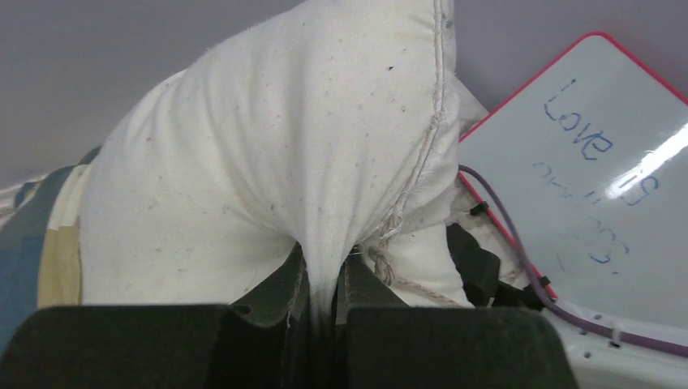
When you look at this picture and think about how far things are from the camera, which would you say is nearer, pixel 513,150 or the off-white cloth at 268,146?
off-white cloth at 268,146
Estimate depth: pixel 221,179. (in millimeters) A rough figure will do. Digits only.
156
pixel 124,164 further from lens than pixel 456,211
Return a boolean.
False
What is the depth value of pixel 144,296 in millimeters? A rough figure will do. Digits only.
164
